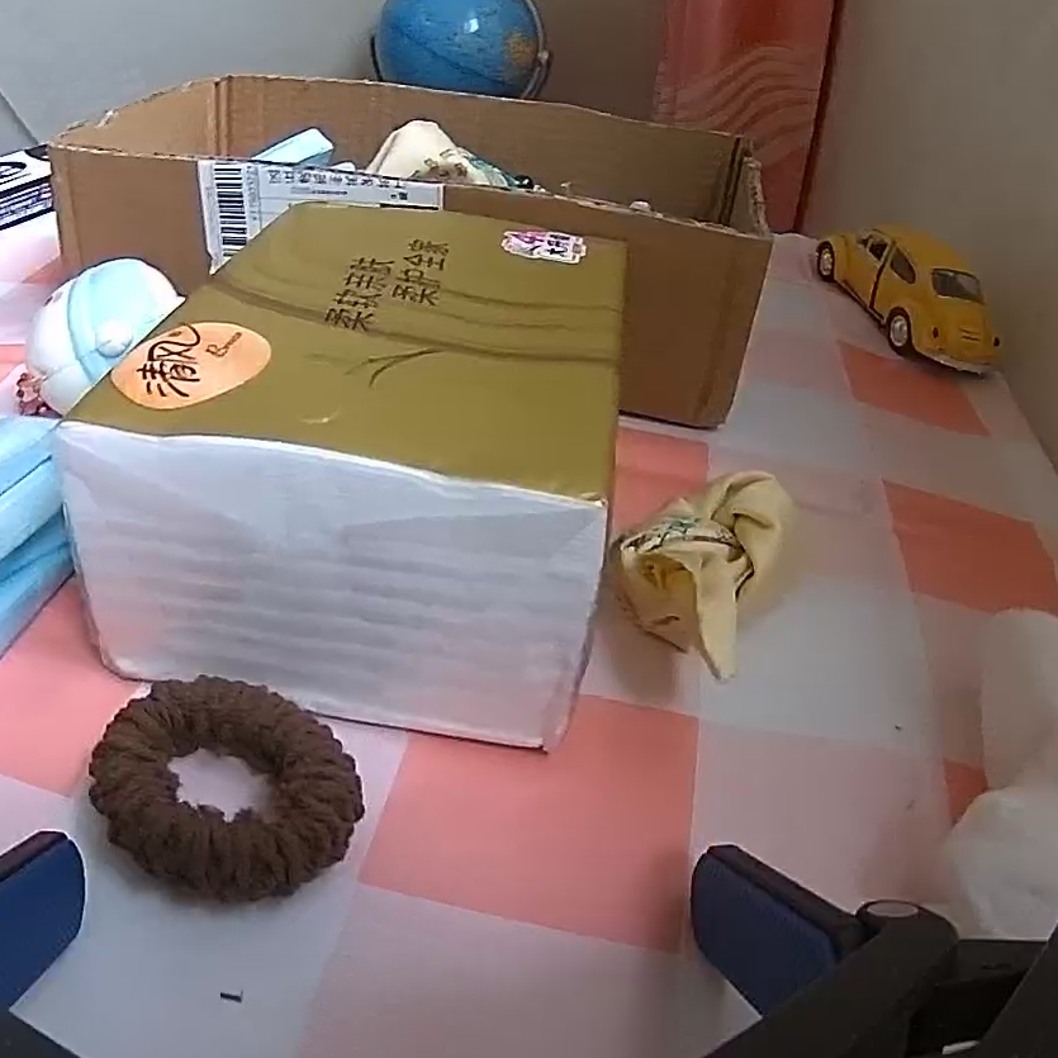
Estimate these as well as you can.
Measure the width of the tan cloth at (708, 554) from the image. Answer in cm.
3.1 centimeters

